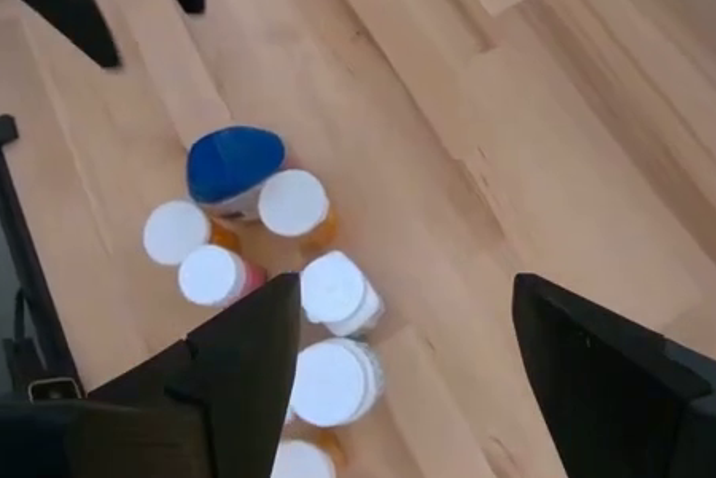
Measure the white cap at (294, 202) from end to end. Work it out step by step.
Physical size ≈ 4.6 cm
Edges: (259, 214), (326, 192)
Size in pixels = √((326 - 259)² + (214 - 192)²) = 71 px
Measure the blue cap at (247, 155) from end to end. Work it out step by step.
Physical size ≈ 6.7 cm
Edges: (186, 177), (282, 144)
Size in pixels = √((282 - 186)² + (177 - 144)²) = 102 px
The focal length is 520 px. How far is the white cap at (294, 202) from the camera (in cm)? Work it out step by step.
Distance from the camera = focal length × physical size / size in pixels = 520 × 4.6 / 71 = 33.7 cm
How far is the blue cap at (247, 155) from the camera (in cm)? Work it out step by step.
Distance from the camera = focal length × physical size / size in pixels = 520 × 6.7 / 102 = 34.2 cm
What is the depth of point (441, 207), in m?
0.397
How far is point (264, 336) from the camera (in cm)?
7.8
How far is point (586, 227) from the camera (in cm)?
37.9
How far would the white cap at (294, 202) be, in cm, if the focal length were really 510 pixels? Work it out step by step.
Distance from the camera = focal length × physical size / size in pixels = 510 × 4.6 / 71 = 33.0 cm
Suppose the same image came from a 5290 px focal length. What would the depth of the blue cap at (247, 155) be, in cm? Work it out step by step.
Distance from the camera = focal length × physical size / size in pixels = 5290 × 6.7 / 102 = 347.5 cm
